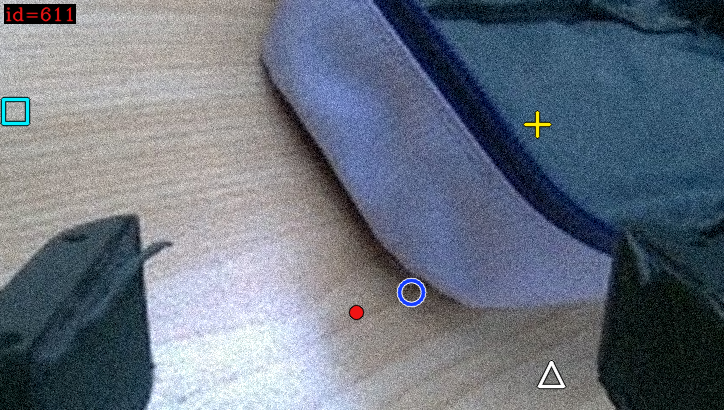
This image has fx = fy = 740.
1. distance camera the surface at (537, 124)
223 millimeters, roughly.
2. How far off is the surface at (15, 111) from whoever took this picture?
About 157 millimeters.
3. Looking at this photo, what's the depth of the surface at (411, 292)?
Its depth is about 174 millimeters.
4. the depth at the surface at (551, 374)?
I'd say 178 millimeters.
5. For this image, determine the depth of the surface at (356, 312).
It's roughly 164 millimeters from the lens.
